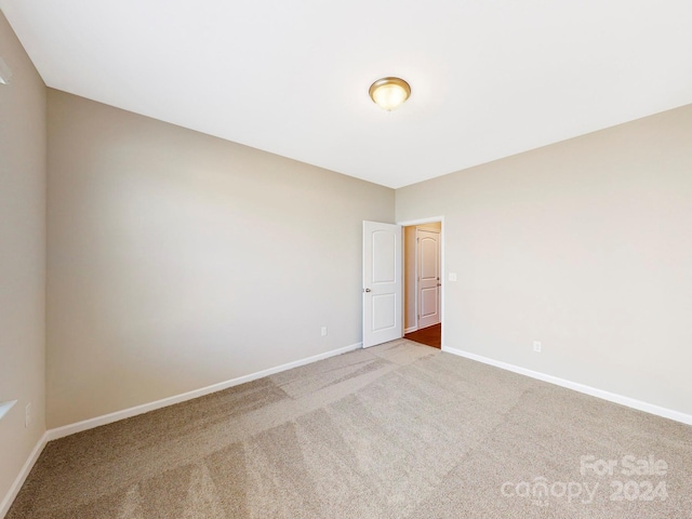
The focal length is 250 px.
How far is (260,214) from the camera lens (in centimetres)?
290

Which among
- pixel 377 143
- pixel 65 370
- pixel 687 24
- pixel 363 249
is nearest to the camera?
pixel 687 24

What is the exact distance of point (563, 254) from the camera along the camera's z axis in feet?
8.80

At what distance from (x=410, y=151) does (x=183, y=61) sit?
2.26 m

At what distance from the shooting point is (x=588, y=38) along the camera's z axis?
56.9 inches

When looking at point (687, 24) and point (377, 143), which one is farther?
point (377, 143)

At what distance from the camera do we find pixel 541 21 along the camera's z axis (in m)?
1.35

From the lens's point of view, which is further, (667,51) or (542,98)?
(542,98)

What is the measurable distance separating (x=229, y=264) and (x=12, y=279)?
1428 millimetres

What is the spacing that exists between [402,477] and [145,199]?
9.58 feet

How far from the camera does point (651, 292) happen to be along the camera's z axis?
2215mm

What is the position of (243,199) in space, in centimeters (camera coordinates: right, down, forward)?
(-113, -67, 279)

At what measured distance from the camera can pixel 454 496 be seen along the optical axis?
1.42 m

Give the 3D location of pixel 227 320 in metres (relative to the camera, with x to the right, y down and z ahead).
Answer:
(-1.26, 0.65, 2.68)

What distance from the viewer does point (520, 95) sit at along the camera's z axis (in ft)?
6.40

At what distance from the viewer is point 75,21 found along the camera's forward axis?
1378 mm

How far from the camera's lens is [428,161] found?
3.25 meters

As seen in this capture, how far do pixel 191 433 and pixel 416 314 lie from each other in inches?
157

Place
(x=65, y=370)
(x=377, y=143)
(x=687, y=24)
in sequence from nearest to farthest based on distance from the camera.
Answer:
(x=687, y=24), (x=65, y=370), (x=377, y=143)

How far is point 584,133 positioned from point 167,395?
15.8 feet

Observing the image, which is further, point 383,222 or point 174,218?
point 383,222

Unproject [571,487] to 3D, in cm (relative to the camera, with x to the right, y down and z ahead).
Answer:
(133, 134, 148)

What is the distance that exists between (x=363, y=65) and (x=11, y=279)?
2.45 m
